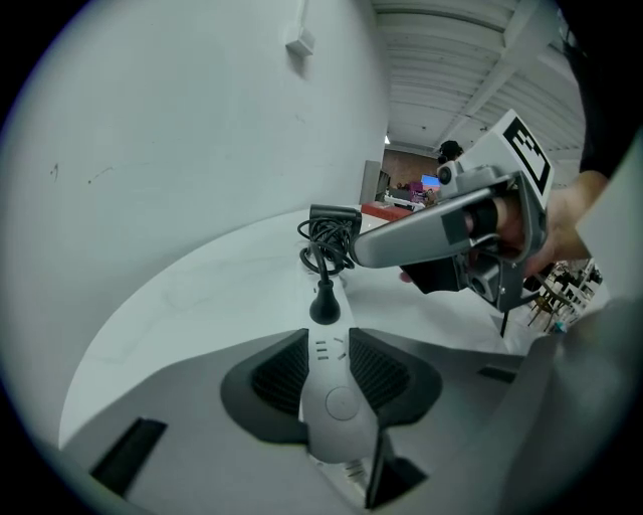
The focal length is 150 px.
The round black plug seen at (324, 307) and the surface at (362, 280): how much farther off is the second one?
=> 9.8 centimeters
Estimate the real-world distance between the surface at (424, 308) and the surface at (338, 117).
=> 83.4 centimeters
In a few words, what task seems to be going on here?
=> Handling a power strip and its cord
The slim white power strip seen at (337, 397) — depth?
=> 9.2 centimeters
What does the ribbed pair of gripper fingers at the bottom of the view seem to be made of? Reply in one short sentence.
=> They seem to be made of black rubber or soft plastic.
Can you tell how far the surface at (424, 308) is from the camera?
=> 18.4 centimeters
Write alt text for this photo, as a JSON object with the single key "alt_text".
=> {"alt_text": "Fisheye view from a gripper over a white table, with a white power strip between its black fingers, a bundled black cord beyond it, and a person's hand holding another gripper on the right."}
